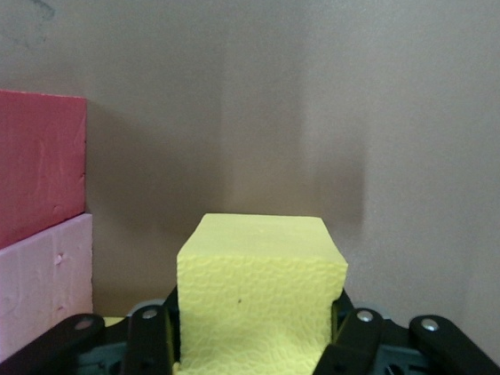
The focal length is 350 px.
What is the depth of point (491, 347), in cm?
18.5
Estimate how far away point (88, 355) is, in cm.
10.2
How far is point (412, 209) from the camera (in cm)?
17.7
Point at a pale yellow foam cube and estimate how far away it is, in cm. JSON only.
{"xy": [261, 277], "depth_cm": 11.9}
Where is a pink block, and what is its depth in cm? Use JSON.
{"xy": [43, 270], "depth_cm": 14.7}
